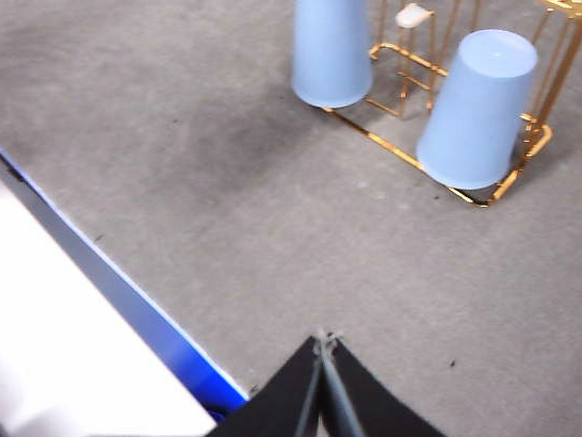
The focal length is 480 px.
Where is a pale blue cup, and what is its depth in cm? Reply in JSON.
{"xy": [464, 149], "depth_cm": 38.6}
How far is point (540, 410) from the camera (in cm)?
36.9
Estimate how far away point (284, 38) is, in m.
0.59
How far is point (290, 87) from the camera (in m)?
0.55
